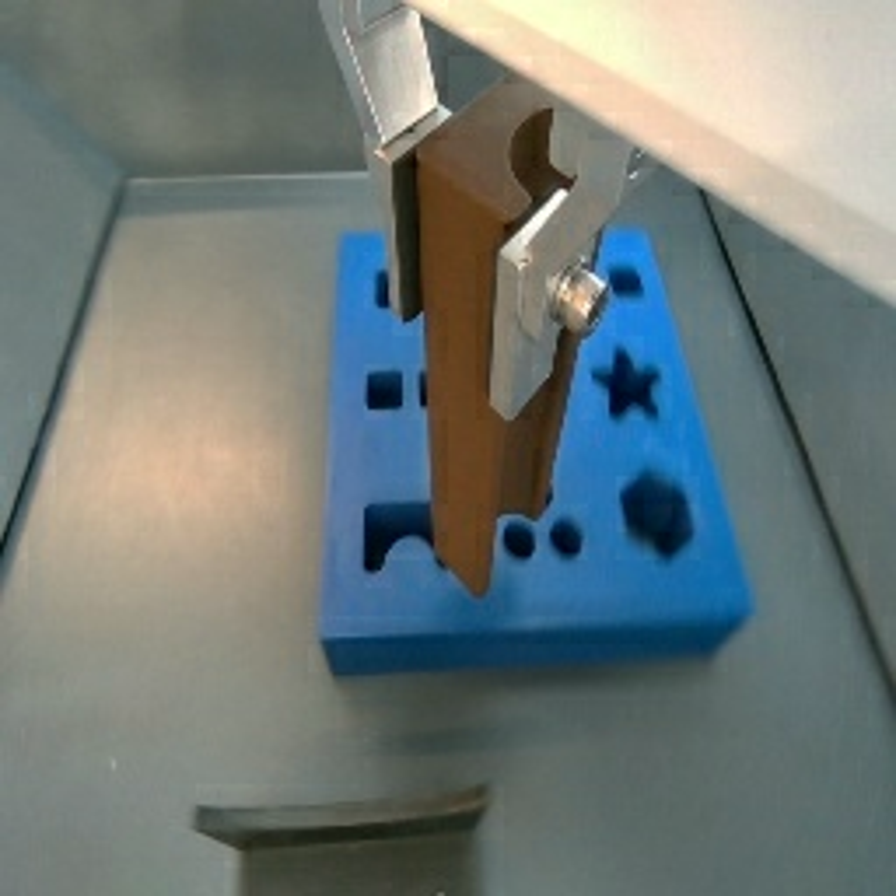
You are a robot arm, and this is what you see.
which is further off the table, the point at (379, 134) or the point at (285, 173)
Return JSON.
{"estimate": "point at (379, 134)"}

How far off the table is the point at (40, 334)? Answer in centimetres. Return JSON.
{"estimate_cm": 1.8}

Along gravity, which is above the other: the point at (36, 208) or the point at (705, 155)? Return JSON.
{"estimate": "point at (705, 155)"}

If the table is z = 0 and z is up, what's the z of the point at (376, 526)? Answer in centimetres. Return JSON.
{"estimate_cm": 3.4}

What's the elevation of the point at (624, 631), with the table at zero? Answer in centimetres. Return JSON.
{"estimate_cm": 3.8}

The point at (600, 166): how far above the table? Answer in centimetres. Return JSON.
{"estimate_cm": 25.9}

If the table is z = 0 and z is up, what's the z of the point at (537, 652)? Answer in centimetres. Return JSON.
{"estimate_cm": 2.0}

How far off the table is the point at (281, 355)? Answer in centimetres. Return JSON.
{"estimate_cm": 0.0}

